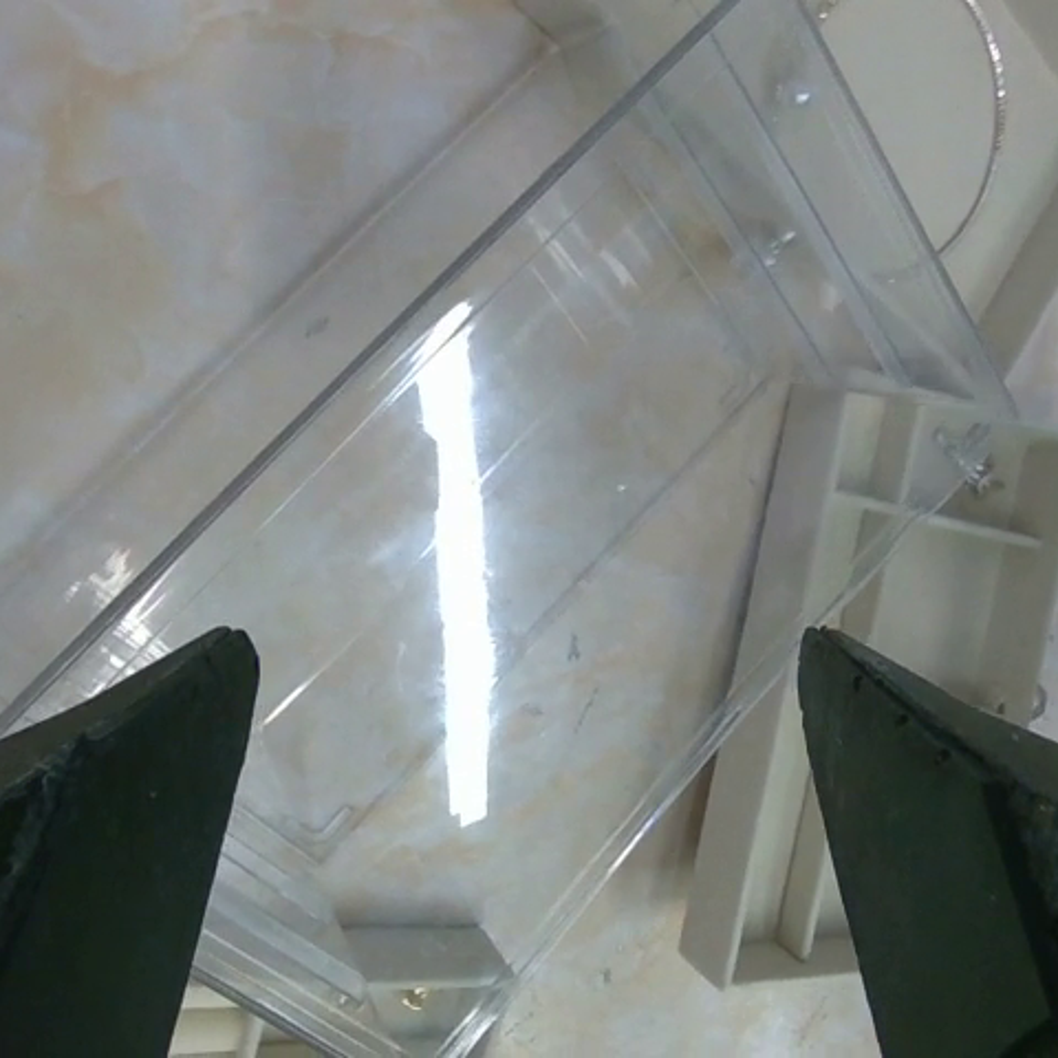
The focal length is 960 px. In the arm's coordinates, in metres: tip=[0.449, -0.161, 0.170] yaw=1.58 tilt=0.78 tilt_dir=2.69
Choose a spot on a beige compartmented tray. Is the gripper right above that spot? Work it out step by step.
Beige compartmented tray: at (951, 611)
Going straight down, the gripper lands at: (318, 507)
Offset right in the image ≈ 0.270 m
Offset up in the image ≈ -0.062 m
Image right, in the arm's axes = (cos(yaw), sin(yaw)) = (cos(1.58), sin(1.58)) = (-0.009, 1.000)
Image up, in the arm's axes = (-sin(yaw), cos(yaw)) = (-1.000, -0.009)
Move = offset right * image right + offset up * image up = 0.270 * (-0.009, 1.000) + (-0.062) * (-1.000, -0.009) = (0.060, 0.271) m
Target = tip + move = (0.449, -0.161) + (0.060, 0.271) = (0.509, 0.110) m
Distance to move = sqrt(0.060^2 + 0.271^2) = 0.278 m
Lined up (within 0.02 m)? 0.278 >= 0.02, so no
